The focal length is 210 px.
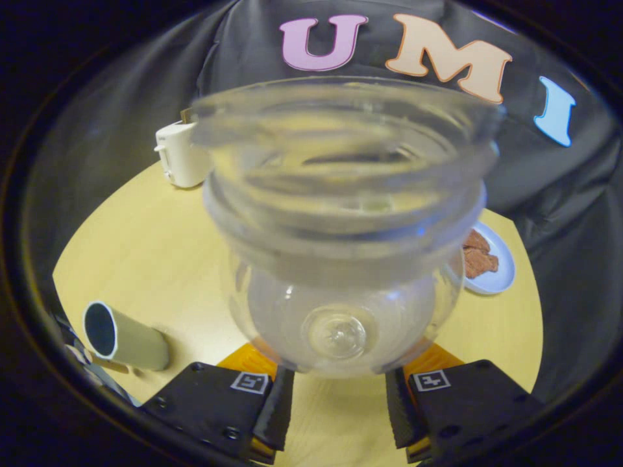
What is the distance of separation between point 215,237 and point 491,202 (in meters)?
0.742

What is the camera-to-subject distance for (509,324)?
201 millimetres

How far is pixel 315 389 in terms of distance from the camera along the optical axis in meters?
0.184

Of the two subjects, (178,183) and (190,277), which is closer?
(190,277)

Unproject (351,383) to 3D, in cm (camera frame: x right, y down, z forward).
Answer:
(3.8, 20.1, 18.7)

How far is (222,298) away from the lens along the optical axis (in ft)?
0.880

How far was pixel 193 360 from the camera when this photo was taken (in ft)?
0.659

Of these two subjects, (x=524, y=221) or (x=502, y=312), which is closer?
(x=502, y=312)

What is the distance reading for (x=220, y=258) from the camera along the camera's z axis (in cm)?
31.4

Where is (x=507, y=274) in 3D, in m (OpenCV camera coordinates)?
(0.360, 0.084, 0.264)

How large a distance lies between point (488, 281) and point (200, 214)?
21.94 inches

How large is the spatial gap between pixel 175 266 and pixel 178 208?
0.166m

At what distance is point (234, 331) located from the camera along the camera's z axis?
23.5 centimetres

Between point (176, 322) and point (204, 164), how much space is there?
37.5 cm

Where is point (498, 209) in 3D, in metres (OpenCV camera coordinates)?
(0.575, -0.096, 0.470)

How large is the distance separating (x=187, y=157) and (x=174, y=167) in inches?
1.67

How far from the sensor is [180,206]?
0.400 meters

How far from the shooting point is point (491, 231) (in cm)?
33.3

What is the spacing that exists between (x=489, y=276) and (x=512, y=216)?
419 millimetres

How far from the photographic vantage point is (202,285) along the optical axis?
28.1 cm
